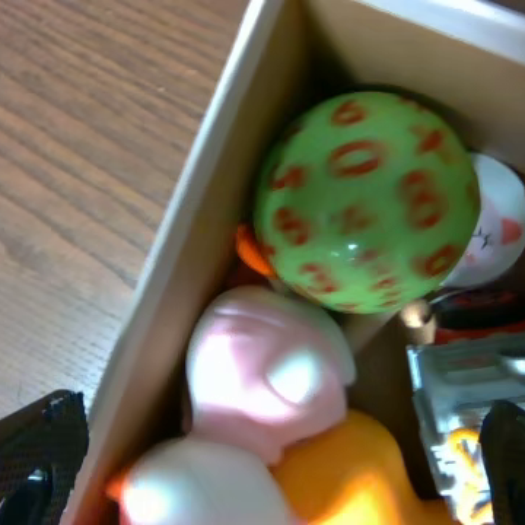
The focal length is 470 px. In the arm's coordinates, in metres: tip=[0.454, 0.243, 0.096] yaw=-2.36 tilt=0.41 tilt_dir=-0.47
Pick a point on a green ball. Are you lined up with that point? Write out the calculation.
Green ball: at (366, 203)
Spot straight below the gripper: (301, 369)
Gap right in the image: about 0.017 m
Gap up in the image: about 0.049 m
Image right, in the arm's axes = (cos(yaw), sin(yaw)) = (cos(-2.36), sin(-2.36)) = (-0.710, -0.704)
Image up, in the arm's axes = (-sin(yaw), cos(yaw)) = (0.704, -0.710)
Move = gap right * image right + gap up * image up = 0.017 * (-0.710, -0.704) + 0.049 * (0.704, -0.710) = (0.022, -0.047) m
Target = tip + move = (0.454, 0.243) + (0.022, -0.047) = (0.476, 0.196) m
Distance to move = sqrt(0.022^2 + (-0.047)^2) = 0.052 m
Lined up (within 0.02 m)? 0.052 >= 0.02, so no
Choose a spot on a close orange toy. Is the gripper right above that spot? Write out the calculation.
Close orange toy: at (340, 476)
Spot straight below the gripper: (301, 369)
Gap right in the image: about 0.011 m
Gap up in the image: about -0.031 m
Image right, in the arm's axes = (cos(yaw), sin(yaw)) = (cos(-2.36), sin(-2.36)) = (-0.710, -0.704)
Image up, in the arm's axes = (-sin(yaw), cos(yaw)) = (0.704, -0.710)
Move = gap right * image right + gap up * image up = 0.011 * (-0.710, -0.704) + (-0.031) * (0.704, -0.710) = (-0.030, 0.014) m
Target = tip + move = (0.454, 0.243) + (-0.030, 0.014) = (0.424, 0.257) m
Distance to move = sqrt((-0.030)^2 + 0.014^2) = 0.033 m
Lined up (within 0.02 m)? 0.033 >= 0.02, so no
